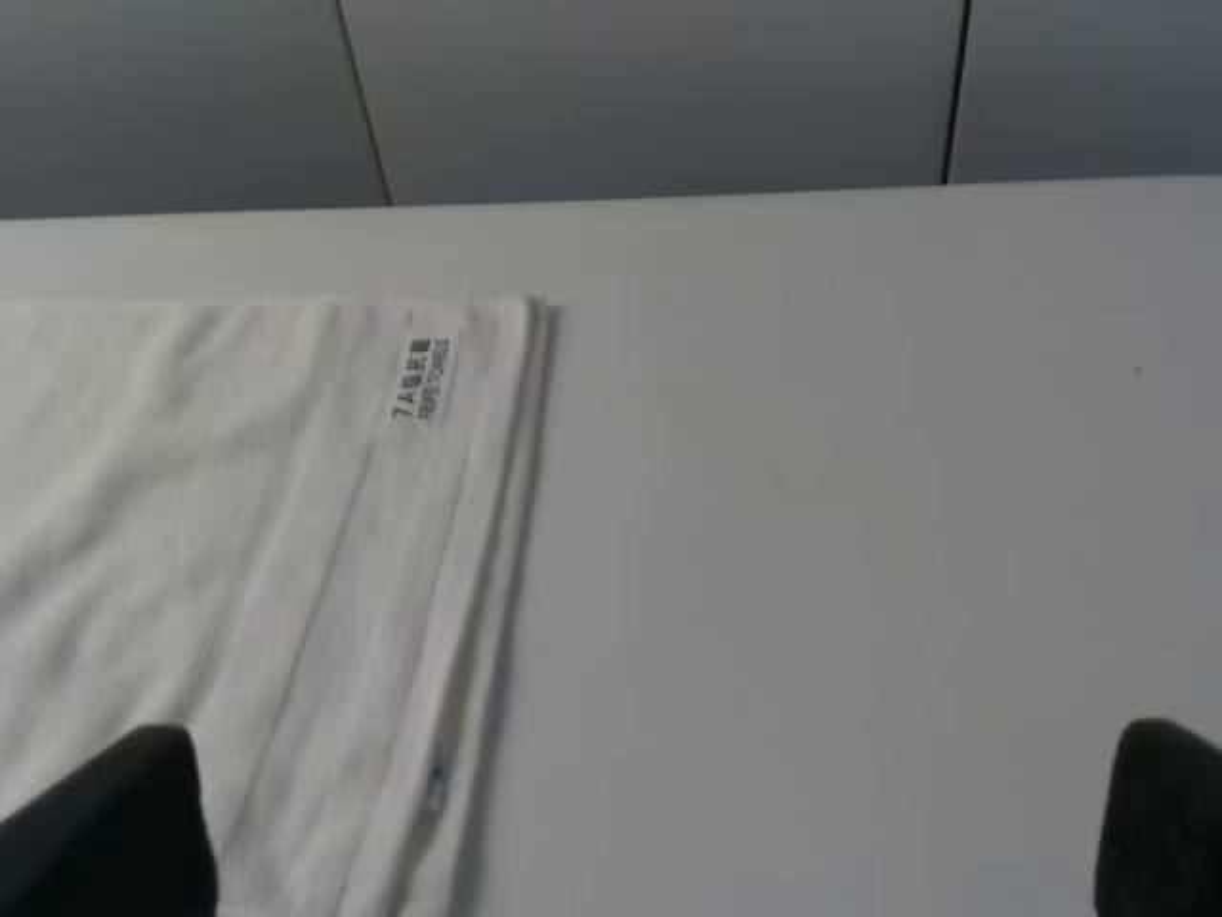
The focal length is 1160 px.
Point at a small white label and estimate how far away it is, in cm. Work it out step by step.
Position in the image: (426, 362)
Edges: (397, 373), (450, 384)
Span in pixels = sqrt((450 - 397)^2 + (384 - 373)^2) = 54 px
True span ≈ 2.8 cm
Distance = focal length * true span / span in pixels = 1160 * 2.8 / 54 = 60.1 cm
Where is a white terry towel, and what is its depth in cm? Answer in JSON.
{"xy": [260, 497], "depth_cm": 52.8}
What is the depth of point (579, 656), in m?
0.458
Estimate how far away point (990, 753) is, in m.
0.418
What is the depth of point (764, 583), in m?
0.476
